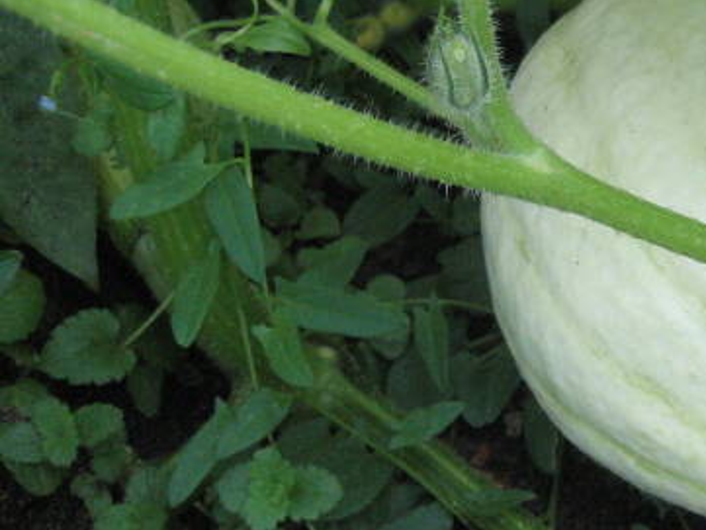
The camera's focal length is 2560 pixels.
Let me know how far beyond the green bud on vine at pixel column 458, row 77 pixel column 12, row 376 sits along the viewing direction. Give it in m. Number only. -> 0.22
Distance between pixel column 583, row 411 and pixel column 12, row 376 please
Give it in m. Number only. -> 0.24
what depth is pixel column 685, row 300 at
Give it in m. Number only. -> 0.89
